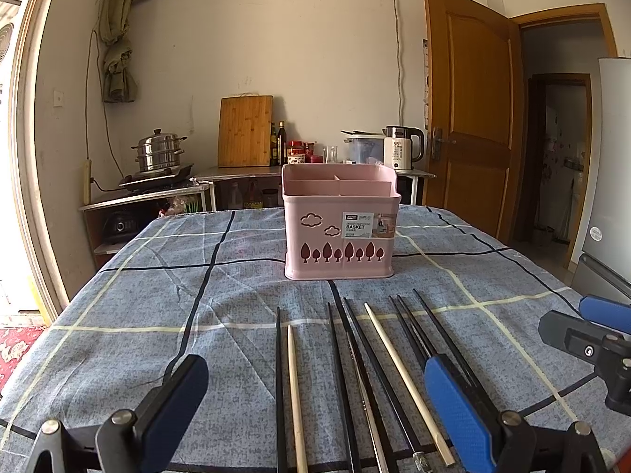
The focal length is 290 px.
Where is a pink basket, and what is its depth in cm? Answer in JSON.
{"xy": [341, 209], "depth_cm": 33.9}
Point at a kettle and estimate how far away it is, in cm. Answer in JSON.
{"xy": [398, 143], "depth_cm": 126.0}
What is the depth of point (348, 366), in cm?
23.7
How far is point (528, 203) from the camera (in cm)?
253.3
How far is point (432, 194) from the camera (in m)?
1.51
